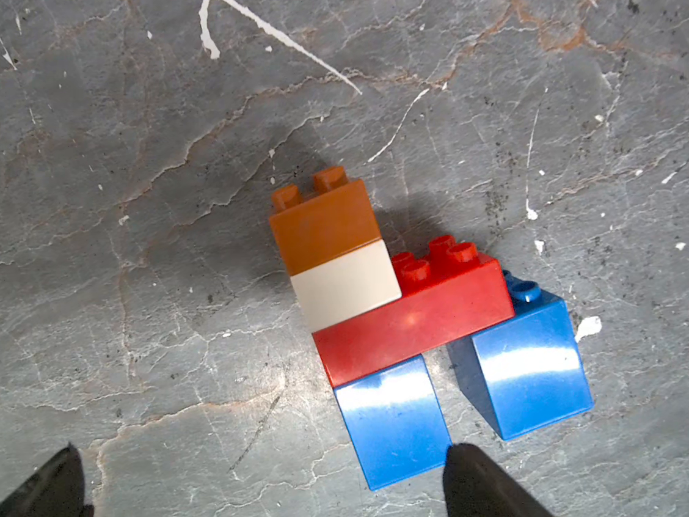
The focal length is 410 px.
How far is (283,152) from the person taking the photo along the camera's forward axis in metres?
0.152

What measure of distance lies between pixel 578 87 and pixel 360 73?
0.262ft

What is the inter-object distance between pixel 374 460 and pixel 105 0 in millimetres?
177

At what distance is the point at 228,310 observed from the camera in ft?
0.520

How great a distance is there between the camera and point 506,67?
0.527 feet

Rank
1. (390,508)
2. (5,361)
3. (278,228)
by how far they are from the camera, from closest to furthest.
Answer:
(278,228)
(5,361)
(390,508)

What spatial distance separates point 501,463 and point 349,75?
0.526 ft

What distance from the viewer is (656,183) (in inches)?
7.02

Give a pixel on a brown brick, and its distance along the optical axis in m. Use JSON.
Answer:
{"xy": [322, 218], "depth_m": 0.127}

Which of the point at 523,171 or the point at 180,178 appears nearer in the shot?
the point at 180,178

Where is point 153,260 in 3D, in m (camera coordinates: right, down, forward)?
(-0.074, 0.000, 0.150)

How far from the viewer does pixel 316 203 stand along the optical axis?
0.415 feet

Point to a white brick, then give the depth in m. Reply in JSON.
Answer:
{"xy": [346, 284], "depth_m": 0.132}

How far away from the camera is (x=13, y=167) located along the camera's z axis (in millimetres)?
135

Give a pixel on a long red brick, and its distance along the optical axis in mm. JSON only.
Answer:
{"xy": [415, 319], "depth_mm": 138}

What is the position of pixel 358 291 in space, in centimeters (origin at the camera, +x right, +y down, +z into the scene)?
(0.3, 0.9, 13.3)

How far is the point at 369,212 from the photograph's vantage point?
0.130 meters

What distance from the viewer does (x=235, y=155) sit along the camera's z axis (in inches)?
5.86
